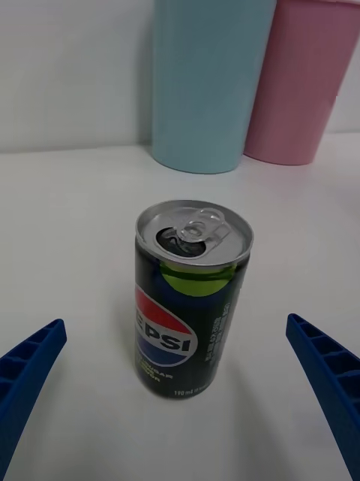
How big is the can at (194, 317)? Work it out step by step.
Real size ≈ 11.0 cm
Endpoints: (194, 201), (194, 395)
Size in the image = 395 − 201 = 194 px
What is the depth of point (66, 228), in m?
0.301
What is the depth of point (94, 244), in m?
0.281
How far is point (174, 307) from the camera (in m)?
0.125
